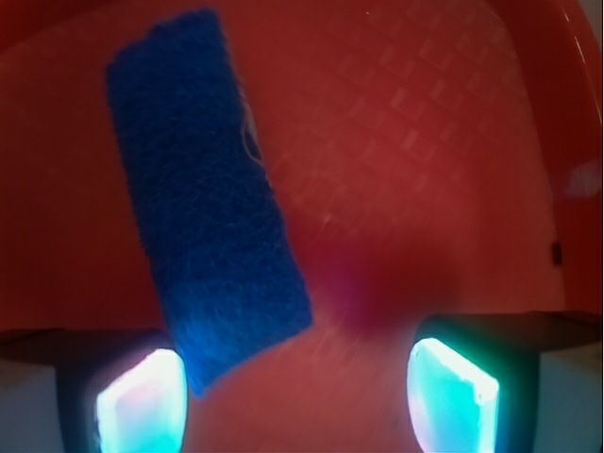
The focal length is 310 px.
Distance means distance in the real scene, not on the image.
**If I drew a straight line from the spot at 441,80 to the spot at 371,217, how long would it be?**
around 48 millimetres

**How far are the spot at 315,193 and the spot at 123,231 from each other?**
around 57 millimetres

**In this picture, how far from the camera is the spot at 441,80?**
around 94 millimetres

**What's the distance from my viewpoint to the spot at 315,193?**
around 92 millimetres

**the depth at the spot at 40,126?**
around 85 millimetres

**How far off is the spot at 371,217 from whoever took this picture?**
around 93 millimetres

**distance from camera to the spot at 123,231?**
around 89 millimetres

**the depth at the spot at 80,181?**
around 87 millimetres

